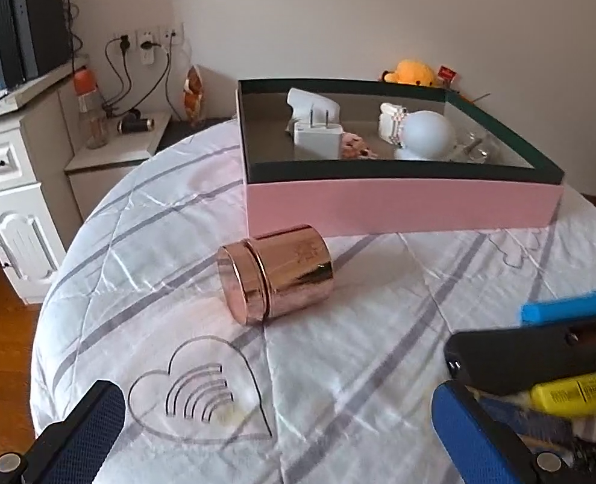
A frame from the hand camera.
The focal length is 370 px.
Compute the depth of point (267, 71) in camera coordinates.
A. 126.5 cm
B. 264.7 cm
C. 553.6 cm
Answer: A
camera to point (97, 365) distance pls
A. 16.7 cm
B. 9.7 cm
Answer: A
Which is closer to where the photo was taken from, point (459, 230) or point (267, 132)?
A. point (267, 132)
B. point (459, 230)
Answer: B
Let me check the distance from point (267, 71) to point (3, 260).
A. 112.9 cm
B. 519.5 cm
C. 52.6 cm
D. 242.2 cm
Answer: A
